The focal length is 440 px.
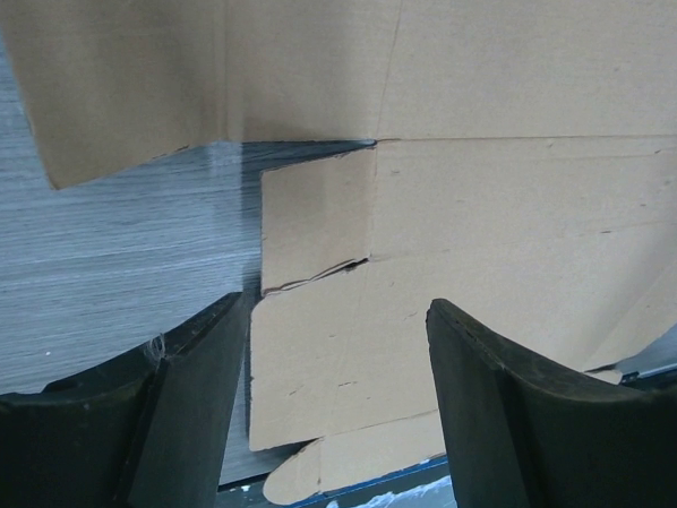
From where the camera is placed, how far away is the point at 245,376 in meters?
0.26

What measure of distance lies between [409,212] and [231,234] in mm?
86

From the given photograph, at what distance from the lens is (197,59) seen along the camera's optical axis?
0.14 meters

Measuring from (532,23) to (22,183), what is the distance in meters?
0.20

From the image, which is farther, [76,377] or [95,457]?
[76,377]

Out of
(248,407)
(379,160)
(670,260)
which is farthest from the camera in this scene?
(670,260)

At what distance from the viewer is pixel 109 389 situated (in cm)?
7.1

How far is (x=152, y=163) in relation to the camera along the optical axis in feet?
0.53

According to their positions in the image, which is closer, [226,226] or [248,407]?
[226,226]

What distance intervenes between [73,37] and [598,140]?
0.23 metres

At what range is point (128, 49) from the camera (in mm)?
135

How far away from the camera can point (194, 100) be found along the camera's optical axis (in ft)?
0.50

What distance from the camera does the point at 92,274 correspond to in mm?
184

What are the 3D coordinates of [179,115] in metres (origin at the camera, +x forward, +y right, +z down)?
(0.153, -0.055, -0.048)

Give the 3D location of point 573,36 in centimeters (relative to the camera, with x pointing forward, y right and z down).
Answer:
(18.2, 9.8, -9.1)

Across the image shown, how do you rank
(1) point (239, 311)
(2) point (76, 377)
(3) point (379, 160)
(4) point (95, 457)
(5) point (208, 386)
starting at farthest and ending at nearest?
1. (3) point (379, 160)
2. (1) point (239, 311)
3. (5) point (208, 386)
4. (2) point (76, 377)
5. (4) point (95, 457)

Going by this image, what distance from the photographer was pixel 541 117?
8.03 inches

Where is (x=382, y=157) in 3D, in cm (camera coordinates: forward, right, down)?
(19.2, 1.9, -4.2)

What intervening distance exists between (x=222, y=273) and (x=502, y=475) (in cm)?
15.3

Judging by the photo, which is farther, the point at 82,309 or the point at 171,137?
the point at 82,309

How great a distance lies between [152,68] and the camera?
14.1 cm

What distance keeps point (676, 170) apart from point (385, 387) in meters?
0.23

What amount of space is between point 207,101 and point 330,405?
0.23 metres
